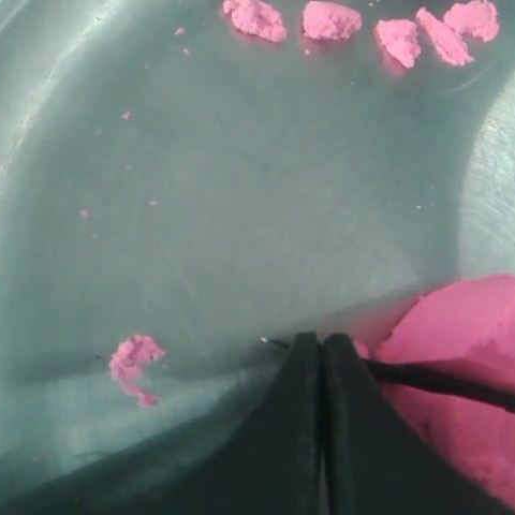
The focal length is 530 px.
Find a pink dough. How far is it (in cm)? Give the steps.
Pixel: (134, 353)
Endpoints: (131, 394), (141, 335)
Size in the image = sqrt((141 - 131)^2 + (394 - 335)^2) = 60 px
Physical size ≈ 1.2 cm
Distance from the camera = focal length * physical size / size in the image = 530 * 1.2 / 60 = 10.6 cm
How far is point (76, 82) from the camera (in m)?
0.128
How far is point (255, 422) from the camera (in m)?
0.081
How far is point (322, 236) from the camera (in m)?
0.140
